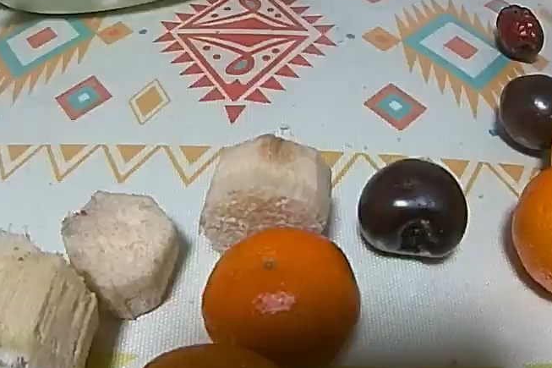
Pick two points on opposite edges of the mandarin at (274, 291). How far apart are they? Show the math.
Actual span: about 3.2 cm
Edges: (213, 268), (355, 322)
Span in the image = sqrt((355 - 213)^2 + (322 - 268)^2) = 152 px
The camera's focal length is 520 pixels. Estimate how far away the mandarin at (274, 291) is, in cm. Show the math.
Distance from the camera = focal length * actual span / span in the image = 520 * 3.2 / 152 = 10.9 cm
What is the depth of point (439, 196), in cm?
12.3
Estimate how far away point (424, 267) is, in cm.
13.6
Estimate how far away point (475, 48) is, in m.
0.201
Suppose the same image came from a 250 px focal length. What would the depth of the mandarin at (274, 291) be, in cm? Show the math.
Distance from the camera = focal length * actual span / span in the image = 250 * 3.2 / 152 = 5.3 cm
